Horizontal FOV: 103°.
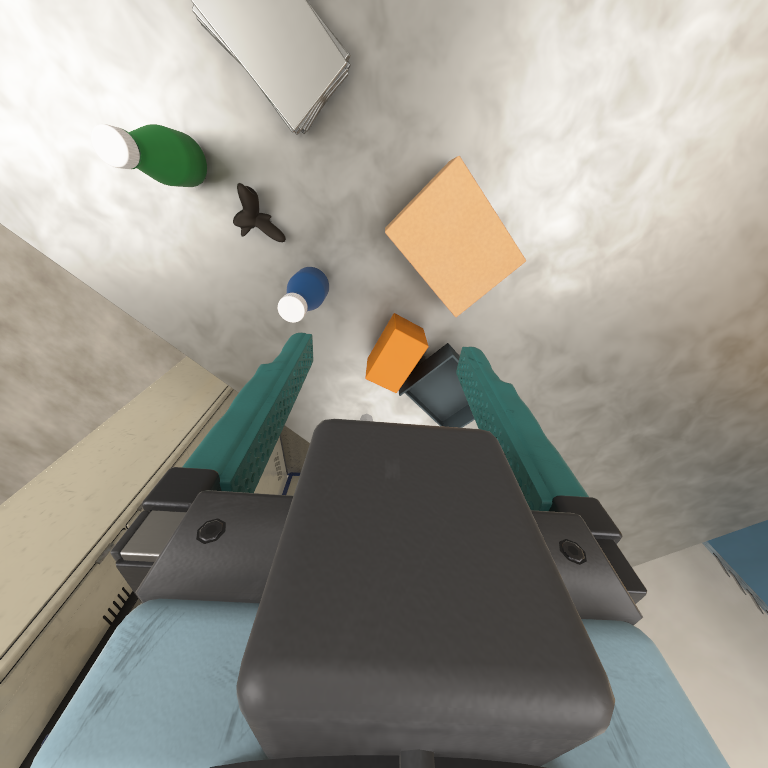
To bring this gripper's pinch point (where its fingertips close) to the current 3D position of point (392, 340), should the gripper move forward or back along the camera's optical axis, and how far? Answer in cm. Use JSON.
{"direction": "forward", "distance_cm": 28.9}

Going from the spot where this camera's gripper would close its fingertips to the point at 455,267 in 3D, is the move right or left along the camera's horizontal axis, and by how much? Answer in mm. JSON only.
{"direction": "right", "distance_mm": 98}

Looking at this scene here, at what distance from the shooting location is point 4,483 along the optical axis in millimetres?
1894

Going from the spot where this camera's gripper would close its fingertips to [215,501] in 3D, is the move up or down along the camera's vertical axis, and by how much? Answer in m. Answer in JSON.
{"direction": "down", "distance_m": 0.040}

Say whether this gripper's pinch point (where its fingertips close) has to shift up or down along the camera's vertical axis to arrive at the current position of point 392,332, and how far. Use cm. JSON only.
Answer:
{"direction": "up", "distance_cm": 6.1}

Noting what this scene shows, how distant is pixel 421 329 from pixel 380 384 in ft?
0.386

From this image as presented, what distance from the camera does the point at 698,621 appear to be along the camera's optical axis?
182.1 centimetres

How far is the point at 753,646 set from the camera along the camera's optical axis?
1.639 m

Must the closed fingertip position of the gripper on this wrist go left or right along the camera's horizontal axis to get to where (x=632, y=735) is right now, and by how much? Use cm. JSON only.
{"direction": "right", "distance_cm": 2.9}

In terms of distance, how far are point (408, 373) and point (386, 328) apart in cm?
8.8

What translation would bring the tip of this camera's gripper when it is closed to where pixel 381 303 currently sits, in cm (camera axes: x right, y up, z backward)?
(-0.6, 11.7, -33.5)

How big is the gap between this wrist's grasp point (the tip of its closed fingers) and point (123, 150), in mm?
353

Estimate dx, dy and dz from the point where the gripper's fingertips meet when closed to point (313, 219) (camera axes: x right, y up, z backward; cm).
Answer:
(-10.4, 22.2, -27.0)

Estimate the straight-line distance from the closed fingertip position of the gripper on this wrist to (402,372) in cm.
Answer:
31.9

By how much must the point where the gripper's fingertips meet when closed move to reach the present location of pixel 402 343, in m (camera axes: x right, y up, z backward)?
(0.027, 0.045, -0.291)

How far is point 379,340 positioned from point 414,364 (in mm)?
83

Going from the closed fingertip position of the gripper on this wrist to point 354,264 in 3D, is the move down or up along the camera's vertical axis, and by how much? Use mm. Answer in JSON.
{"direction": "up", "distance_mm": 170}

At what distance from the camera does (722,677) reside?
1645 mm

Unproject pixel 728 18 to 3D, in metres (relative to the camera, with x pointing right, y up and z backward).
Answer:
(0.382, 0.405, -0.334)

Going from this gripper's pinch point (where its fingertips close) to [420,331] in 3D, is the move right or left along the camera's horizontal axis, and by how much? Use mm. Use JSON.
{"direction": "right", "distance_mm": 59}
